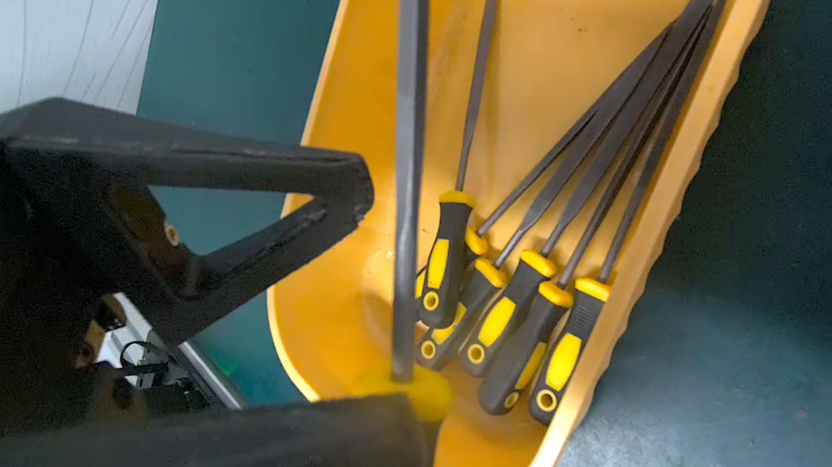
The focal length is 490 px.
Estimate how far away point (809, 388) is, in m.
0.163
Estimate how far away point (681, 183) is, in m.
0.136
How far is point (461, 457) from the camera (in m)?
0.214
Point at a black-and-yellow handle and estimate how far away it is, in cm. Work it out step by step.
Location: (559, 363)
Opposite edges: (534, 418), (596, 281)
Apparent span = sqrt((596 - 534)^2 + (418 - 281)^2) = 150 px
Physical span: about 6.0 cm
Distance = focal length * physical span / apparent span = 490 * 6.0 / 150 = 19.6 cm
